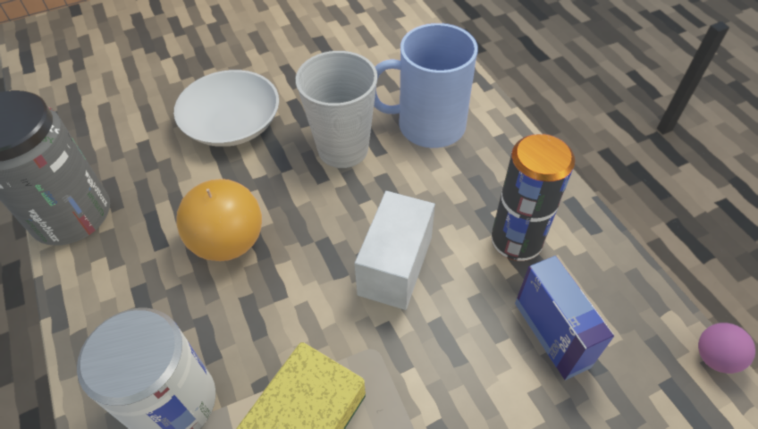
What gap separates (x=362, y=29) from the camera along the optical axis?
0.814 metres

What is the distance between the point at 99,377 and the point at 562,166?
0.388 m

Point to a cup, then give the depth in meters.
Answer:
(339, 121), 0.591 meters

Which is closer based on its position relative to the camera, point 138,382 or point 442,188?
point 138,382

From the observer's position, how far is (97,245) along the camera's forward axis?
0.607 metres

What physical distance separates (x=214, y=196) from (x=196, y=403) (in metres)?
0.187

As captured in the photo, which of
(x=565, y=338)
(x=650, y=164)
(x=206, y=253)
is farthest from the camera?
(x=650, y=164)

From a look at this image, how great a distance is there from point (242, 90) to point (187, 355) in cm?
38.9

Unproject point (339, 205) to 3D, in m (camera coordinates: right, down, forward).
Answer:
(-0.043, -0.010, 0.633)

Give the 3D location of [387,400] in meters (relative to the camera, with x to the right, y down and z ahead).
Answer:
(0.007, 0.161, 0.505)

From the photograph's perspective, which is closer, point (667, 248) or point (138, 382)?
point (138, 382)

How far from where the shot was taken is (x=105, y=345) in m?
0.421

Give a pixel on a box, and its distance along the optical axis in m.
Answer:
(394, 249), 0.526 m

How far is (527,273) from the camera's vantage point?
20.10 inches

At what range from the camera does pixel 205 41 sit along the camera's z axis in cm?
80.2

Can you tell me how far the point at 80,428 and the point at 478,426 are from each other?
0.338 m

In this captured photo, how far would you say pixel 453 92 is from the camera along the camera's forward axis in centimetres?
61.5

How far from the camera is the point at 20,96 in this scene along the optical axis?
53.1 cm

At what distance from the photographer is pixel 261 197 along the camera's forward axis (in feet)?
2.102
